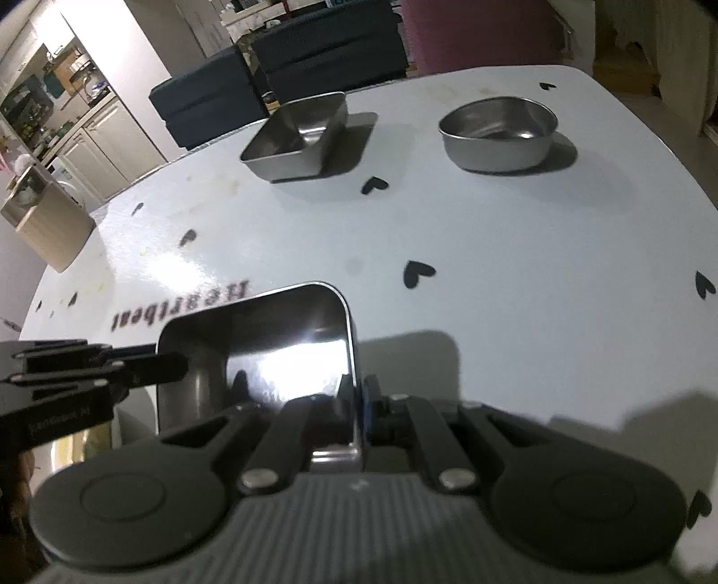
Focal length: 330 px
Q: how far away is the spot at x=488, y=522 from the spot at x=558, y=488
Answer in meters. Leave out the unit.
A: 0.016
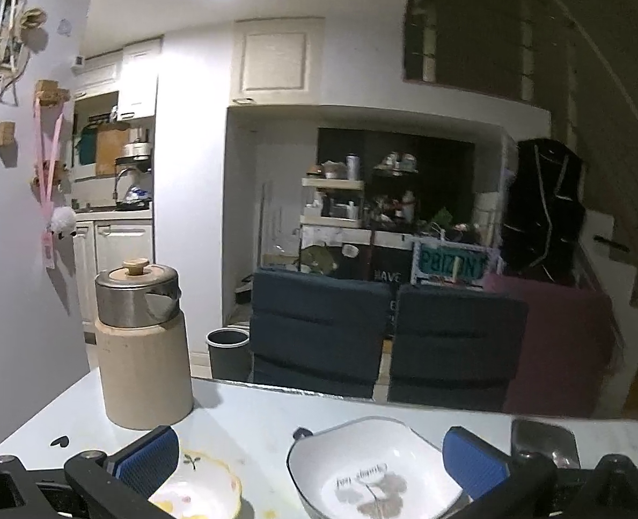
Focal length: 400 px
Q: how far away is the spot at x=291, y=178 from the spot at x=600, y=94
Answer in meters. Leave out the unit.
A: 1.961
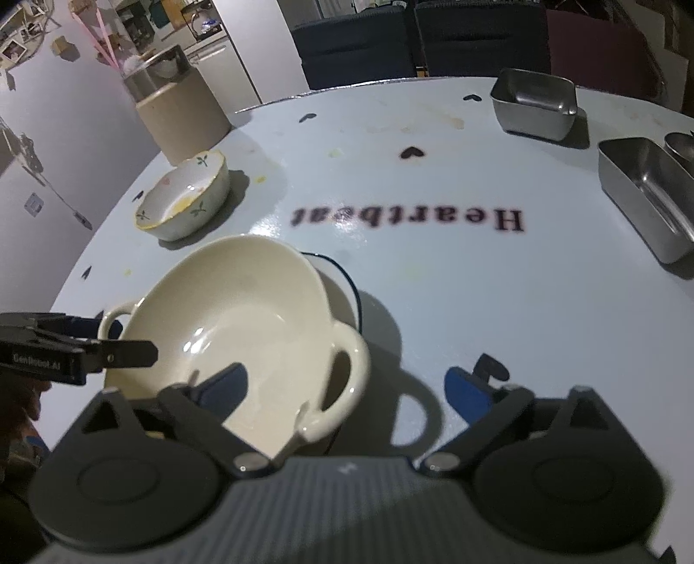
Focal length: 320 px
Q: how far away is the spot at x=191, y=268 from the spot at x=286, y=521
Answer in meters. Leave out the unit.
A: 0.226
